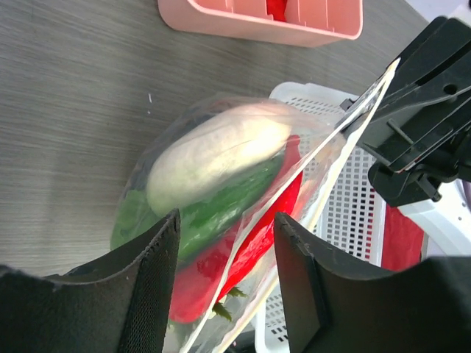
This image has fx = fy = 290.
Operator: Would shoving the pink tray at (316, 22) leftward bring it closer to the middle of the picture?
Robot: Yes.
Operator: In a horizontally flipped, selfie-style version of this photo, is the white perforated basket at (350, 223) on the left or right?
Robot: Left.
